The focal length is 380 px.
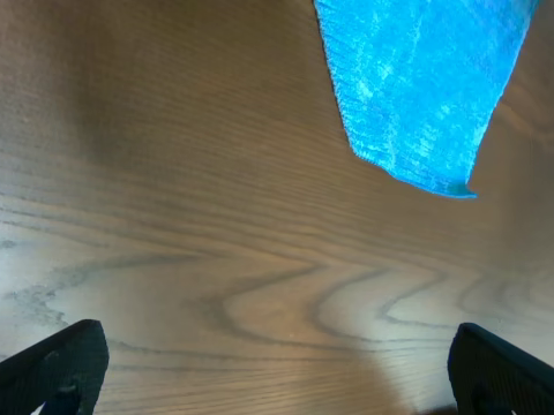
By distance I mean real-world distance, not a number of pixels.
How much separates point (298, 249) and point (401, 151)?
13.2cm

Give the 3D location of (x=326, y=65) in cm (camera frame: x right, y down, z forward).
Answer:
(3.6, -10.6, 27.9)

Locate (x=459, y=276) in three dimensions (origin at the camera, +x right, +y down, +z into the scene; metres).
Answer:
(0.221, 0.083, 0.452)

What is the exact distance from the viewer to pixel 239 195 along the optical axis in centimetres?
26.7

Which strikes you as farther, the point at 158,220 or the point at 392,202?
the point at 392,202

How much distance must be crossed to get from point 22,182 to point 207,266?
0.406 ft

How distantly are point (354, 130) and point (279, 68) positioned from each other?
85 millimetres

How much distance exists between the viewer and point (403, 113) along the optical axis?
33.1 centimetres

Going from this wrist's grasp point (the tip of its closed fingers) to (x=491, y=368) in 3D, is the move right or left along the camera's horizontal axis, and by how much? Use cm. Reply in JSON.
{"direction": "right", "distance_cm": 4.5}

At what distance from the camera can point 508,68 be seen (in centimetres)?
39.5

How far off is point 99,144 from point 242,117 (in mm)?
92

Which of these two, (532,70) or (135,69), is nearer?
(135,69)

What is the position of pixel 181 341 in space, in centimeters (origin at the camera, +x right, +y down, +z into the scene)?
(-6.9, 9.8, 27.1)

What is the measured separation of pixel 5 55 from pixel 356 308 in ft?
1.073

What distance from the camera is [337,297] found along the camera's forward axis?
347 mm

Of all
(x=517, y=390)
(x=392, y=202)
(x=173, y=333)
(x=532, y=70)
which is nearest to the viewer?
(x=517, y=390)

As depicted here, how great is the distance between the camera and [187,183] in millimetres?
245

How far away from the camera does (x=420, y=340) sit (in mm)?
440

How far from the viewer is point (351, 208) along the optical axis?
0.328 meters

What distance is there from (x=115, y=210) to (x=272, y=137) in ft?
0.382

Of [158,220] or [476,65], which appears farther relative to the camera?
[476,65]

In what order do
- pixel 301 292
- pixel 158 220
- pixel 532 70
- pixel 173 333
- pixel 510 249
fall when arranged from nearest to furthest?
pixel 158 220
pixel 173 333
pixel 301 292
pixel 532 70
pixel 510 249

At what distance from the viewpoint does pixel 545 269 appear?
1.914 ft

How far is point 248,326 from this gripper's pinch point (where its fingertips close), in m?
0.215

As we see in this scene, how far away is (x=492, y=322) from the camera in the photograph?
1.738ft

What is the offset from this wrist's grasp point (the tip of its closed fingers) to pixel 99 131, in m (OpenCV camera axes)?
(-0.098, -0.077, 0.114)

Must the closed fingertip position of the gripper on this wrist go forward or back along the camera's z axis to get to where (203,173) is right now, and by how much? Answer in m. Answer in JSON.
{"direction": "forward", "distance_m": 0.154}
